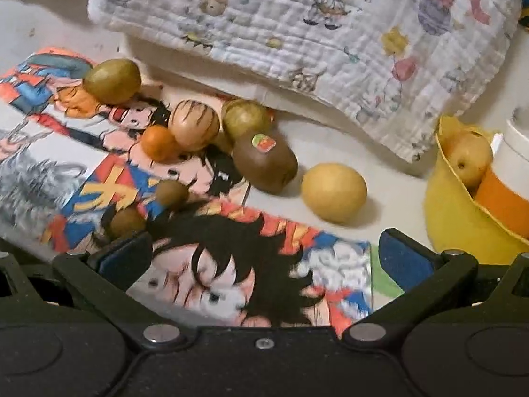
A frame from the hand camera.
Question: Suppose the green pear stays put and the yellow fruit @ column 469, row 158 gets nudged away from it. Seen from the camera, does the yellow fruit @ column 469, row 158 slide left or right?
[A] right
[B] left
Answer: A

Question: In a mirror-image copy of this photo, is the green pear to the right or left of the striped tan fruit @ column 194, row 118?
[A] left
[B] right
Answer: B

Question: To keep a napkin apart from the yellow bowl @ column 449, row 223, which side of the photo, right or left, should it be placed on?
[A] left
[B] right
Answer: A

